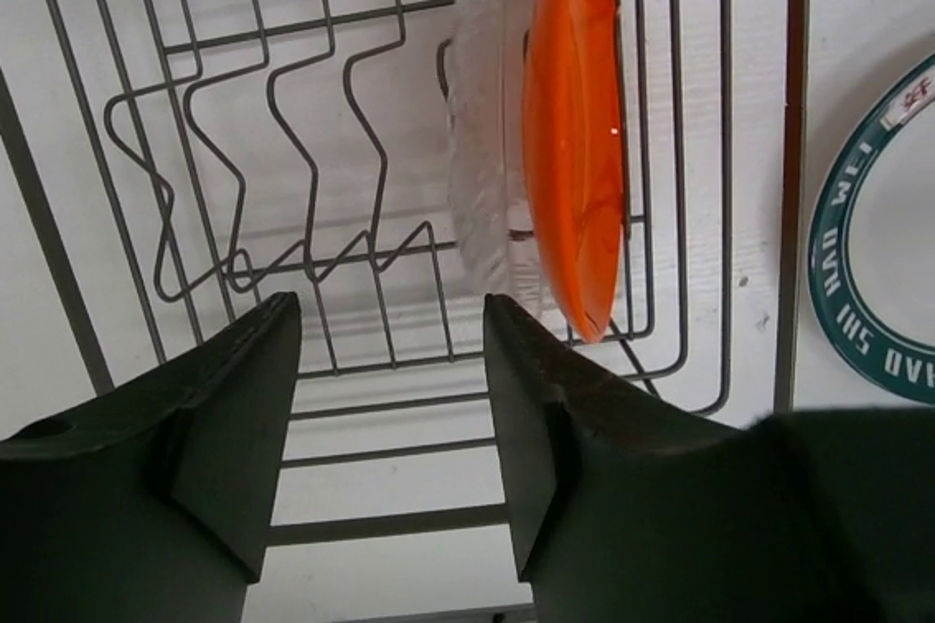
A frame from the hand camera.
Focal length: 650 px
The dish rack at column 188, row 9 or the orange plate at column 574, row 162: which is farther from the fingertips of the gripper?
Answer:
dish rack
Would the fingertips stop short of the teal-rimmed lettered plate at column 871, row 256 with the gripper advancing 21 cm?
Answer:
no
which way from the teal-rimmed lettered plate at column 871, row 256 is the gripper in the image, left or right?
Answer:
left
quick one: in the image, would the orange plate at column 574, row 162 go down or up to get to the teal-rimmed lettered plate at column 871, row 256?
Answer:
down
